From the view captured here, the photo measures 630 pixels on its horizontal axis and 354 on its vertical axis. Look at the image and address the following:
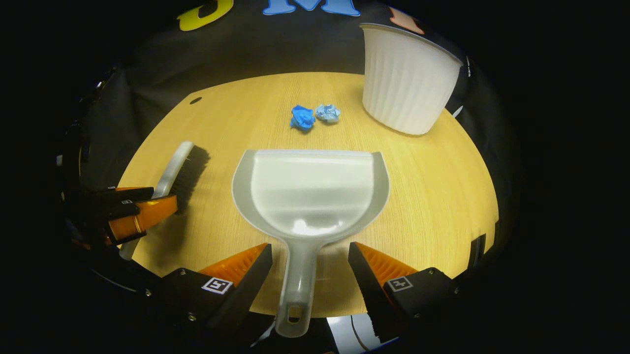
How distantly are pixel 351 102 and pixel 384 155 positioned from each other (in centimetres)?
18.8

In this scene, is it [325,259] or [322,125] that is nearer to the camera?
[325,259]

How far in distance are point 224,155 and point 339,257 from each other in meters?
0.27

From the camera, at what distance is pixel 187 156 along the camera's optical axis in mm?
193

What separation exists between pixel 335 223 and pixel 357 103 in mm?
323

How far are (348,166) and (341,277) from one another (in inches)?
7.14

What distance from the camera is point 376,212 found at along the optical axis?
0.618 ft

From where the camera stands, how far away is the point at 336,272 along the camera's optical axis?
6.55 inches

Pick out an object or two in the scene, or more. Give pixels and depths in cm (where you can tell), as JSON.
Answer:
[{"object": "white ribbed bin", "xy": [406, 80], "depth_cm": 17.4}, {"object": "white dustpan", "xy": [310, 191], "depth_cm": 22.0}, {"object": "broom", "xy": [178, 169]}]

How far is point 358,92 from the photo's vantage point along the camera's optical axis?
0.37m

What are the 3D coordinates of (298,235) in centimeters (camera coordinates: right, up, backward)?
(-2.3, -8.0, -19.0)

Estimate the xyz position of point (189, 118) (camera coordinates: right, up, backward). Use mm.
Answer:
(-385, 216, -324)

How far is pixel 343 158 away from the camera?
23.9cm

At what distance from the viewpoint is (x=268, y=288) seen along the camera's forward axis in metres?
0.15

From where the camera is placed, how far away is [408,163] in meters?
0.25

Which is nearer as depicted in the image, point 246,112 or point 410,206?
point 410,206

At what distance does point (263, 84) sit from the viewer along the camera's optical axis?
1.281 ft
